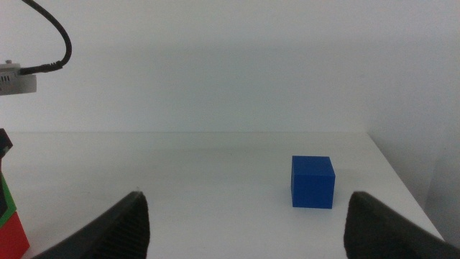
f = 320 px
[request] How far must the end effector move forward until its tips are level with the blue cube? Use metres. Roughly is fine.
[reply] 0.27 m
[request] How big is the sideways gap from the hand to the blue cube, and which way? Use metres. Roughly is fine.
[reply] right 0.10 m
